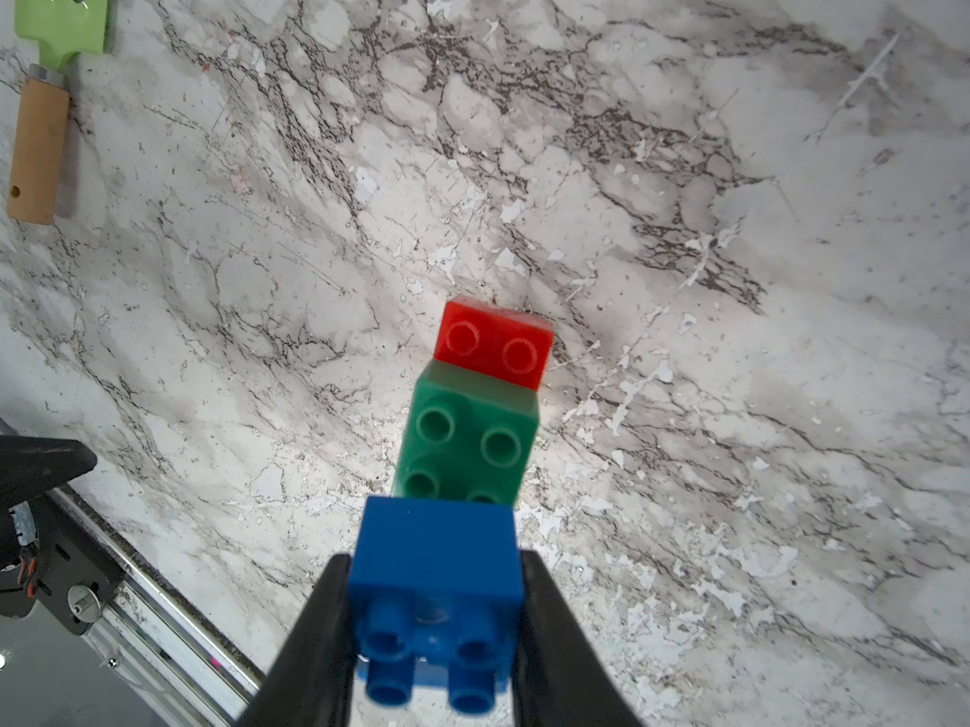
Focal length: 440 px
The breadth of the short blue lego brick at <433, 574> is about 31 mm.
The estimated distance from the short blue lego brick at <433, 574> to the wooden handle at <43, 100> is 342 mm.
In this photo, of the short blue lego brick at <433, 574> and the wooden handle at <43, 100>, the one closer to the camera is the short blue lego brick.
